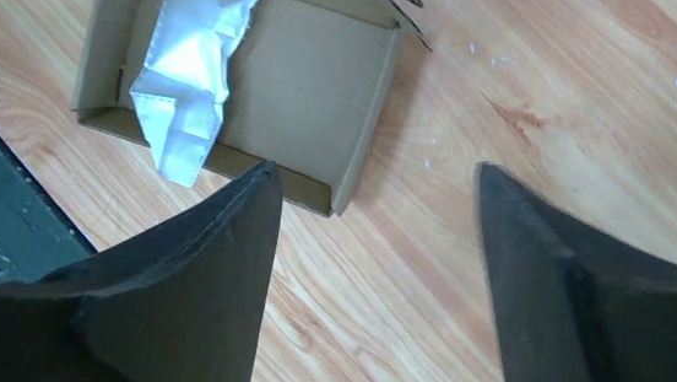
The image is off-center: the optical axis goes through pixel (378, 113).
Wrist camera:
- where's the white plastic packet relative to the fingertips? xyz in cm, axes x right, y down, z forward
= [-8.3, -2.9, 8.5]
